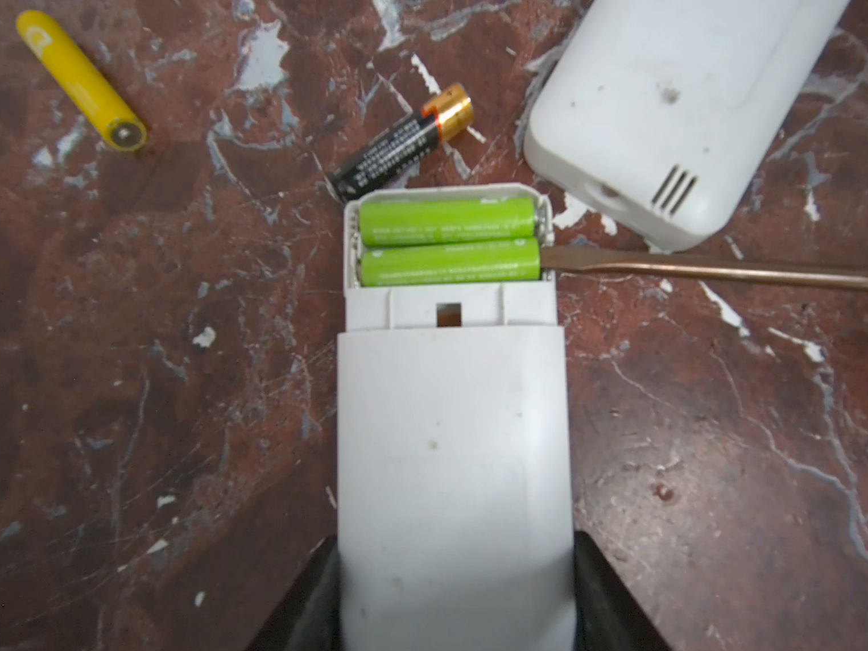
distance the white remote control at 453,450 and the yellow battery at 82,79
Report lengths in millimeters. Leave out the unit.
140
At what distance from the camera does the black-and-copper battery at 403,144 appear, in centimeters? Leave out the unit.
9.8
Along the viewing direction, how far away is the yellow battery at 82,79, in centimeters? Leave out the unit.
10.6
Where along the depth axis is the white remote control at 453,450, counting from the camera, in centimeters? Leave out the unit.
8.3
